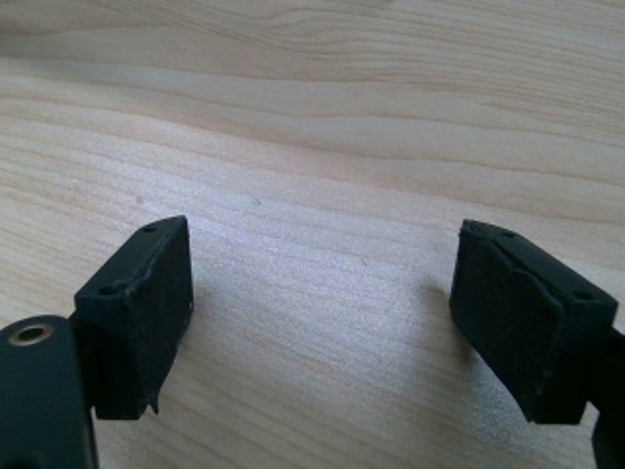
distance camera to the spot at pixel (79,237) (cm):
11.1
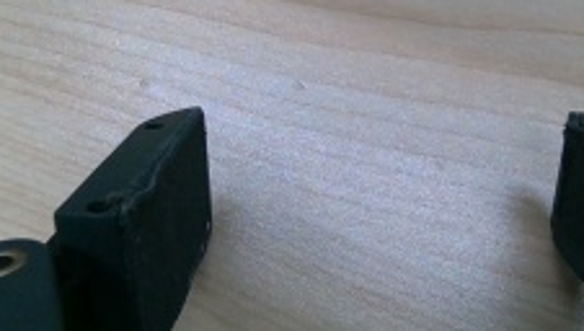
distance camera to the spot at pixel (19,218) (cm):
11.1
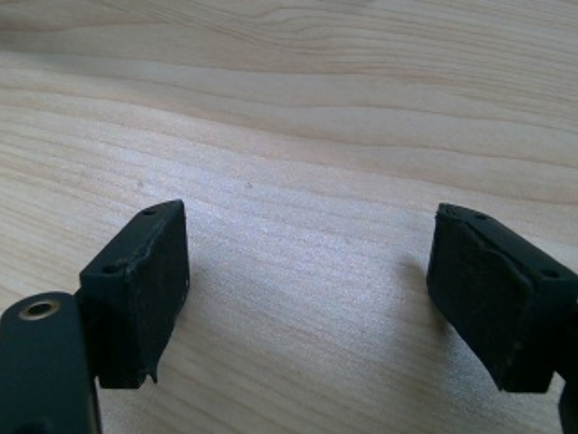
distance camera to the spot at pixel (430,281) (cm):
10.3
